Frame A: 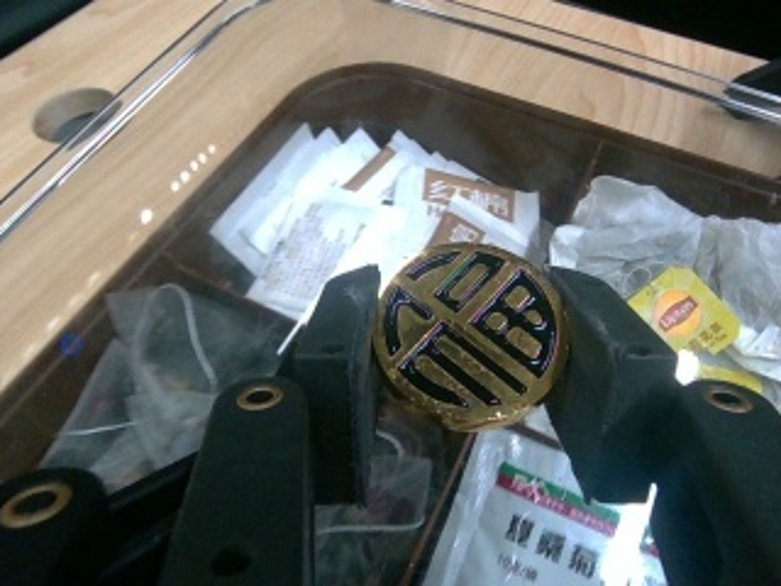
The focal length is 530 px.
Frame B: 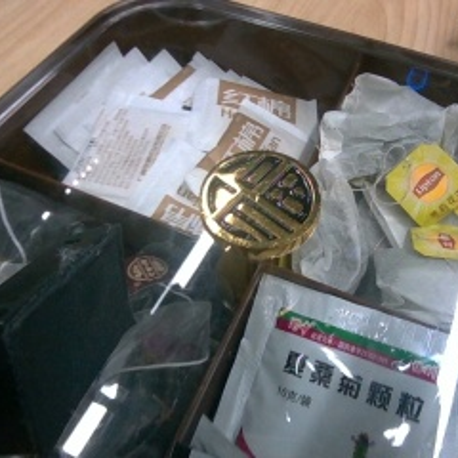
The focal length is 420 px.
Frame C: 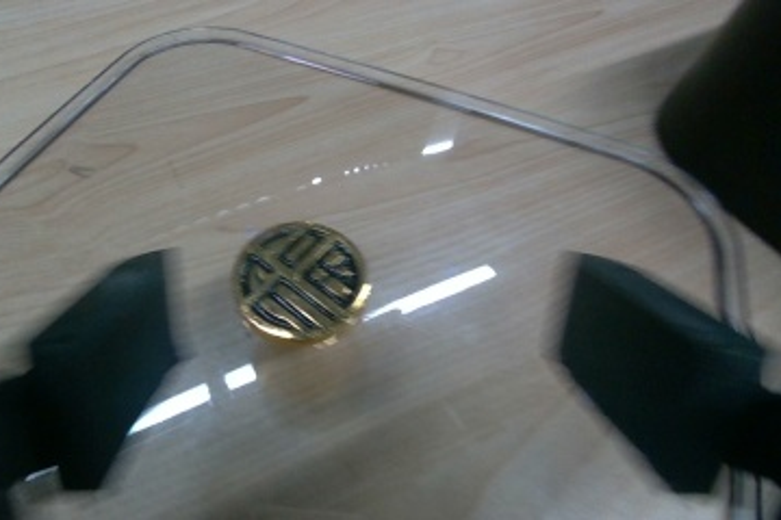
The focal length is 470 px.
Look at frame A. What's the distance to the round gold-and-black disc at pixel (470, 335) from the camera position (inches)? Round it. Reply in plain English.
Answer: Close to 4 inches.
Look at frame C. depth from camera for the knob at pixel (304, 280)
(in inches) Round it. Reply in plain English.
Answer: 4 inches from the camera.
